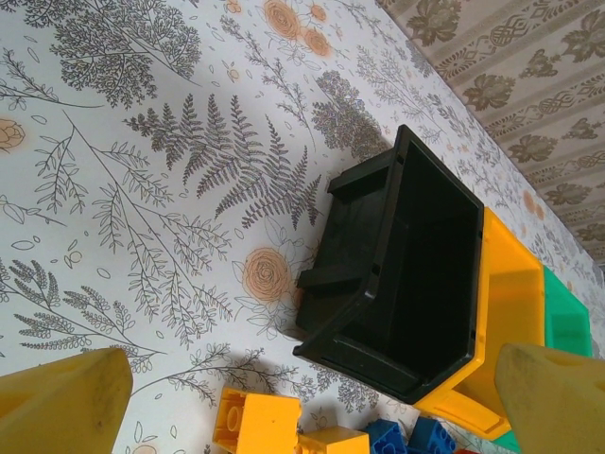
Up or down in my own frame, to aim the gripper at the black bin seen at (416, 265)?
down

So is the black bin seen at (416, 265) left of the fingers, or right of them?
right

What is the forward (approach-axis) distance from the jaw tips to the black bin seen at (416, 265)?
22.8 centimeters

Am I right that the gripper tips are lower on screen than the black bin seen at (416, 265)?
yes

